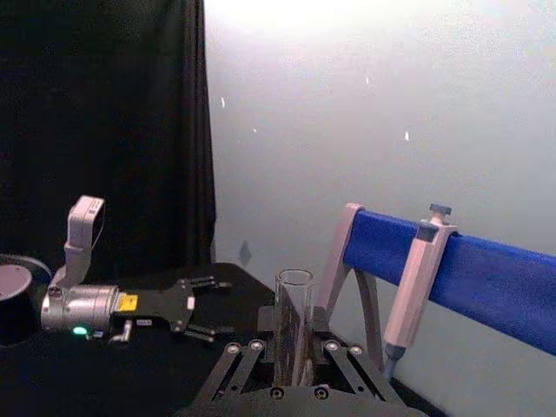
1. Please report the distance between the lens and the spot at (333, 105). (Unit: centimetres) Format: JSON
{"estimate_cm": 59.2}
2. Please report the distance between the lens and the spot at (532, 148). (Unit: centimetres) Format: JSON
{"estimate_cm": 34.8}
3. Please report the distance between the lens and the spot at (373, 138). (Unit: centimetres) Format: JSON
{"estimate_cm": 52.4}
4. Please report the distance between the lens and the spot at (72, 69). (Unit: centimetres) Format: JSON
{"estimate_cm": 86.3}
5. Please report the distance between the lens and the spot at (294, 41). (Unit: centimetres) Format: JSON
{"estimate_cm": 66.5}
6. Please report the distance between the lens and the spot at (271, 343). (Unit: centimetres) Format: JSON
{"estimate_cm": 14.1}
